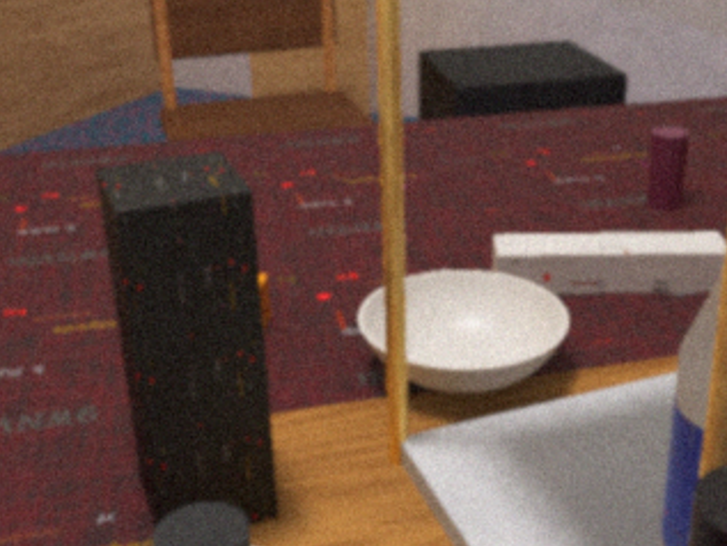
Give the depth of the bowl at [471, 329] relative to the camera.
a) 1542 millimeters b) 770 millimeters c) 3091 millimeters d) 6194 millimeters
b
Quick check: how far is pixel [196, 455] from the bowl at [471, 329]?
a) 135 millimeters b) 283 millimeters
b
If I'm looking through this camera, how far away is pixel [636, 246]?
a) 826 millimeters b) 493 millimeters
a
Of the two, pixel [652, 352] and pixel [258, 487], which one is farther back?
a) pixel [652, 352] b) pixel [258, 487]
a
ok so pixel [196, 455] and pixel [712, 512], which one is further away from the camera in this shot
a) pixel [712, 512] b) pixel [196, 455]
b
